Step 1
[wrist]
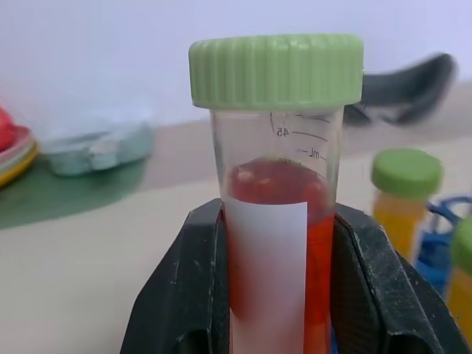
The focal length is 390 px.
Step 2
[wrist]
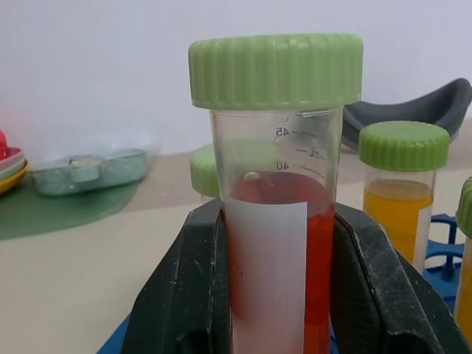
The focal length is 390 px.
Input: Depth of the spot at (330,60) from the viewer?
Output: ~2.6 inches
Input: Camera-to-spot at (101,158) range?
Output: ~20.1 inches
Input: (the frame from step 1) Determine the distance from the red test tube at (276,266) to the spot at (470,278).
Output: ~3.9 inches
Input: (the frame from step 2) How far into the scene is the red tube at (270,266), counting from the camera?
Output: ~3.1 inches
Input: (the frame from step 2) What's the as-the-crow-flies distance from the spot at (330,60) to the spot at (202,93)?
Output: ~1.0 inches
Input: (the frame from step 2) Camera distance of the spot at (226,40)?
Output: ~2.7 inches
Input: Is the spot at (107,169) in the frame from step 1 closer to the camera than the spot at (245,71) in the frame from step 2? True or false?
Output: false
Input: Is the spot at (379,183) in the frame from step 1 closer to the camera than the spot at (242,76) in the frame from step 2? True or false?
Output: false
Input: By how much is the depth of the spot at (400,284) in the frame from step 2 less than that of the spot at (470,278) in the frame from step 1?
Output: 2.9 inches
